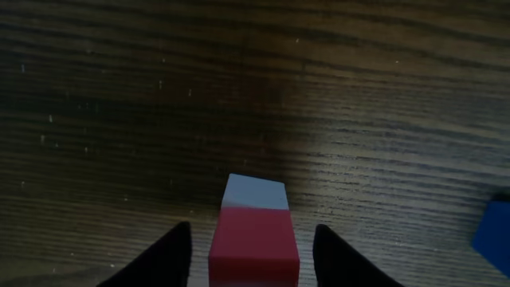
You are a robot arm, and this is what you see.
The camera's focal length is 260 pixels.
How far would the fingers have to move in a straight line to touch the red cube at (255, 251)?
0.023 m

